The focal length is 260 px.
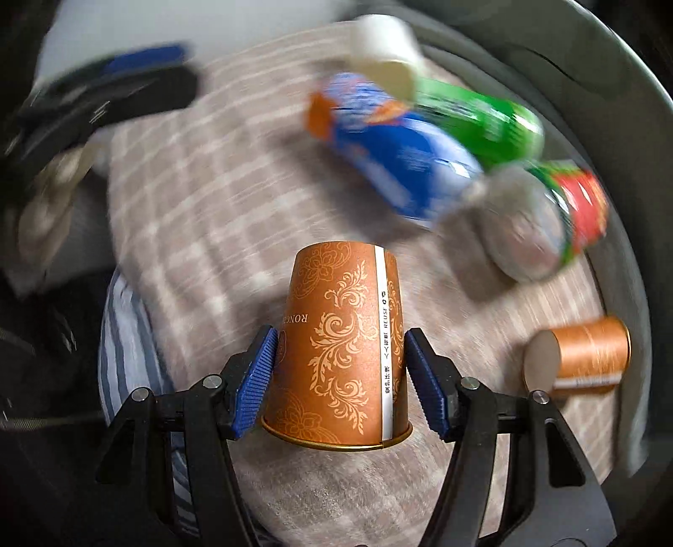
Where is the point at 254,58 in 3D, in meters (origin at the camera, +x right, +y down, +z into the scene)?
(-0.110, -0.272, 0.246)

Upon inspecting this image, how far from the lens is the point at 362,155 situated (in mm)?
153

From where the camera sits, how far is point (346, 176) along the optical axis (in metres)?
0.19

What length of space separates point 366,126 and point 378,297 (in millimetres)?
107

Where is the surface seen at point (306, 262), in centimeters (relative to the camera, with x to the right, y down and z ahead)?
(-1.4, -0.2, 11.3)

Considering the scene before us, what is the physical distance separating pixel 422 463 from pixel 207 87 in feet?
1.40

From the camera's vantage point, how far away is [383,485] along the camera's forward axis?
0.13m

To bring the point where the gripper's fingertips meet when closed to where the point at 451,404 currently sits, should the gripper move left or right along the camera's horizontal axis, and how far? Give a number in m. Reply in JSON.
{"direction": "right", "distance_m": 0.034}

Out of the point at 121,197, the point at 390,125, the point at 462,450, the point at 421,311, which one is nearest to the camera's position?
the point at 462,450

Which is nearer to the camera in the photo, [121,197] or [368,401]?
[368,401]

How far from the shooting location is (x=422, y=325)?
16.5 centimetres

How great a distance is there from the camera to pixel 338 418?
0.08 meters

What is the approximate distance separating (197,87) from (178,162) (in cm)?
17.0

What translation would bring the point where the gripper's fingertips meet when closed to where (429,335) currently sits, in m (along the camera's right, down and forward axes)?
(0.061, 0.011, 0.034)

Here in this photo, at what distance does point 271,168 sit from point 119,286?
17.4cm

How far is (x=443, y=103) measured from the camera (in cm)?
15.4

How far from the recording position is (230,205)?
185 mm

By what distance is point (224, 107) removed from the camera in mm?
216

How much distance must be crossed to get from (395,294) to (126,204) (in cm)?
25.6

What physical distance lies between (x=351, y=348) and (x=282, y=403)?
0.114 feet

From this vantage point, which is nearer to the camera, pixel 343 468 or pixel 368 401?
pixel 368 401

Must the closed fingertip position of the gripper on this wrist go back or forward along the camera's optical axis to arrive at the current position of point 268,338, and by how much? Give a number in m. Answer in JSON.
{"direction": "back", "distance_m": 0.026}

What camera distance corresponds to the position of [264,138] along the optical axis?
203 mm

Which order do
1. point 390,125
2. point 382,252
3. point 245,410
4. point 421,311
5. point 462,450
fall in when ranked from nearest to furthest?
point 462,450
point 245,410
point 382,252
point 390,125
point 421,311

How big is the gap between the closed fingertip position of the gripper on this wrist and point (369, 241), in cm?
7.6

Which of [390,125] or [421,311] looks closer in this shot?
[390,125]

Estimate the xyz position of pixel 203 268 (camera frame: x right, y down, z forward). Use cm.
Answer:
(-9.8, 0.2, 17.1)
